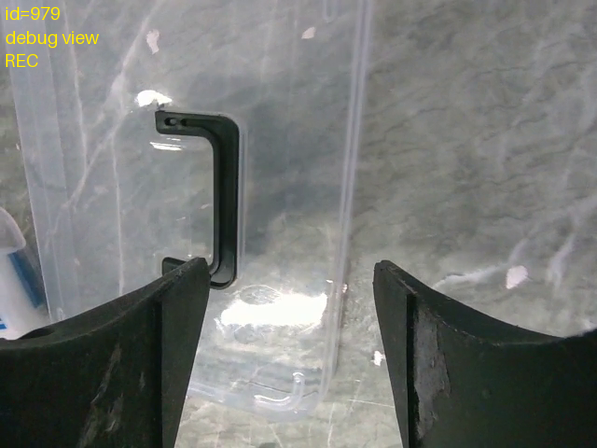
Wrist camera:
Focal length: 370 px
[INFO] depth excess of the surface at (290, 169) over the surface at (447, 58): 3.0 centimetres.
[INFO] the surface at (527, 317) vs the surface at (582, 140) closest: The surface at (582, 140).
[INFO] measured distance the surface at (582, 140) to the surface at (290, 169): 11.5 centimetres.
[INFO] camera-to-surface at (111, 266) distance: 21.9 centimetres.
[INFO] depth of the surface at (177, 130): 15.9 centimetres.
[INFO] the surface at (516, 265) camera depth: 15.3 centimetres.
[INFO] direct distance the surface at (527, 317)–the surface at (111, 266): 22.2 centimetres.
